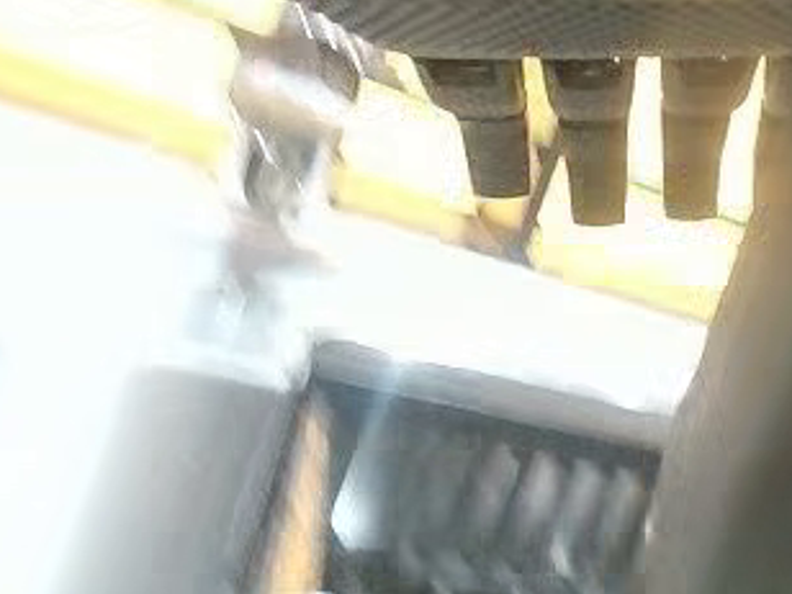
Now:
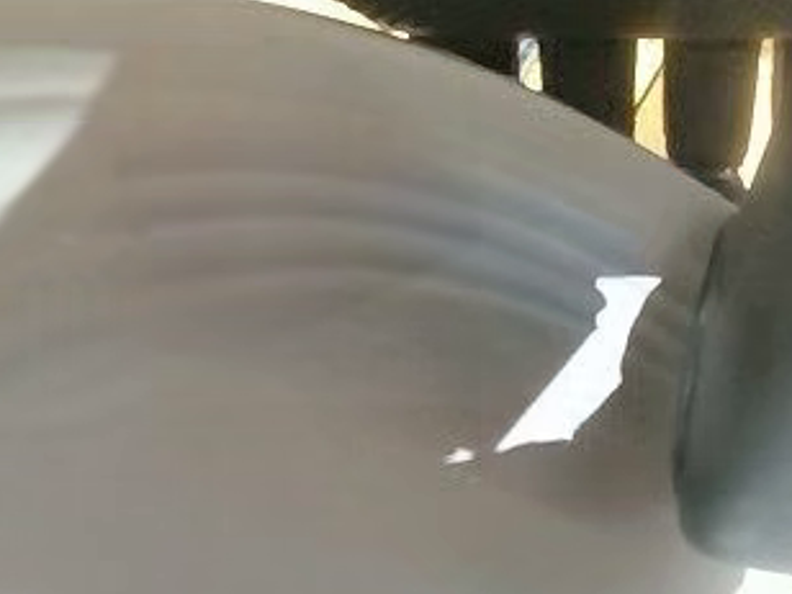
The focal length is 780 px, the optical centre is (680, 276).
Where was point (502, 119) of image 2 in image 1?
moved
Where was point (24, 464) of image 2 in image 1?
out of view
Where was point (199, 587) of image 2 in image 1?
out of view
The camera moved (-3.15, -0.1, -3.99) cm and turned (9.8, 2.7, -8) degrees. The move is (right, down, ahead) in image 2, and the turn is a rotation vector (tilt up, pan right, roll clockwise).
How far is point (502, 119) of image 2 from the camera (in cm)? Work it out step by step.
Same point in image 1: it moved, so can't triangulate
Depth by eye ~ 8.3 cm
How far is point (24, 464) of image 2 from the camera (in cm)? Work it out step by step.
Same point in image 1: out of view, so can't triangulate
Depth by eye ~ 7.6 cm
